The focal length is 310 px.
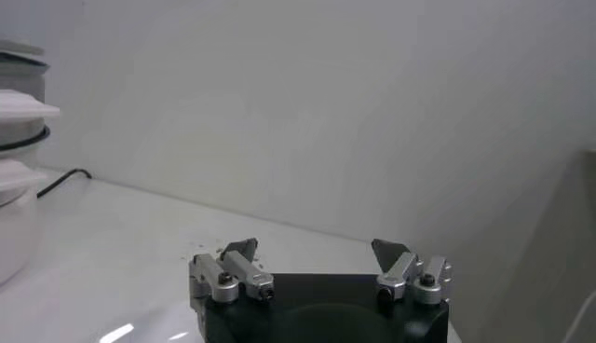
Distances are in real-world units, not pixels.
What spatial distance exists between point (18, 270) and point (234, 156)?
342mm

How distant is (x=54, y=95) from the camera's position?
59.0 cm

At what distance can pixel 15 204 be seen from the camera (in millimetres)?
300

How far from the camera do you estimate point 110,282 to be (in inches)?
13.64

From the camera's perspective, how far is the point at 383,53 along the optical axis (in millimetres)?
522

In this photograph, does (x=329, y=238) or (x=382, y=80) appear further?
(x=329, y=238)

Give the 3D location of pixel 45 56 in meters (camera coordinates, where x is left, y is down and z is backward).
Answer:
(0.485, -0.220, -0.572)

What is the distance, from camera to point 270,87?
0.551 m

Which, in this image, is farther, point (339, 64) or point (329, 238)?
point (329, 238)

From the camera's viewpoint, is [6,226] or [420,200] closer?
[6,226]

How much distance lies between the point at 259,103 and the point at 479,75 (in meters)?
0.387

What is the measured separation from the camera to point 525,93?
20.56 inches

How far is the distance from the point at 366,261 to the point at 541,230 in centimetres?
35.3

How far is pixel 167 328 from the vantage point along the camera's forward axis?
27.9cm

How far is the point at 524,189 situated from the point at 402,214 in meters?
0.227

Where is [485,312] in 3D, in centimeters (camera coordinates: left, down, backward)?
(-38.5, 29.2, -63.2)

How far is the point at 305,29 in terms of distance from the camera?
1.716ft

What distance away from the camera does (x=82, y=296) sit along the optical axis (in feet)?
1.044

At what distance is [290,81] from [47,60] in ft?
1.531

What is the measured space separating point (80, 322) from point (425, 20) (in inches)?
24.21

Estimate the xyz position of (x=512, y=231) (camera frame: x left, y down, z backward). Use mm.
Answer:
(-408, 113, -585)
